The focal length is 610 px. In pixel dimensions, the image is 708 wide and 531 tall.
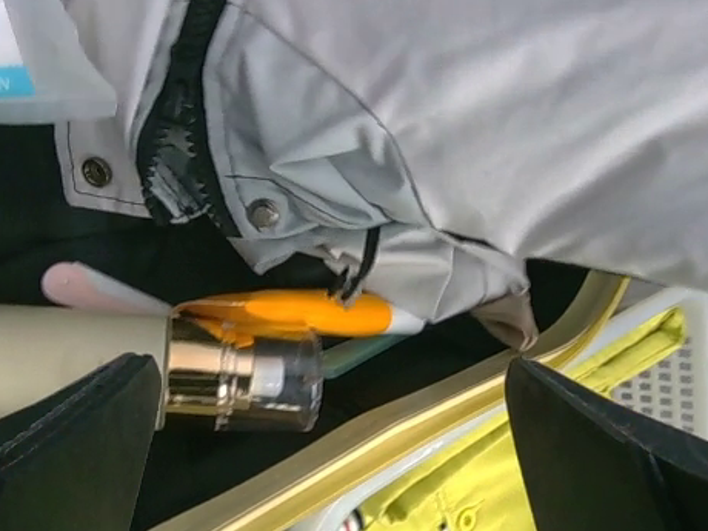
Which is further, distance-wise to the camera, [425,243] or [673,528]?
[425,243]

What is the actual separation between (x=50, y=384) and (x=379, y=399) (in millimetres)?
137

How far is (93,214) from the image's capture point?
0.24 metres

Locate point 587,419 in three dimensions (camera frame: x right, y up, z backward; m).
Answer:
(0.039, -0.026, -0.100)

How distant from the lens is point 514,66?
18.1 centimetres

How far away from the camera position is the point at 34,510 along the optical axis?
0.09 meters

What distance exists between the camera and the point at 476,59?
7.12 inches

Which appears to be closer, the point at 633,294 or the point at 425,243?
the point at 425,243

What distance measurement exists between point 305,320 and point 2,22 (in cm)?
14.1

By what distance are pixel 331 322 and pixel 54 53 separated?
0.455 feet

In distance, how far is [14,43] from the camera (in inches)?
6.67

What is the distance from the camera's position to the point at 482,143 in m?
0.19

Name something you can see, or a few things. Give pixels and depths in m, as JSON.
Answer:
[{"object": "cream bottle", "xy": [6, 357], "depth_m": 0.194}]

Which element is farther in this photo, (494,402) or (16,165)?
(494,402)

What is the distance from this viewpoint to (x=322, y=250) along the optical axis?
24.5 centimetres

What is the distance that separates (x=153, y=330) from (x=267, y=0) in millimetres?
116

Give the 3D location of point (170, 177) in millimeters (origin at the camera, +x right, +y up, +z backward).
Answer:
(-65, 31, -214)

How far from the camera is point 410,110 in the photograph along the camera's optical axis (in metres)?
0.19
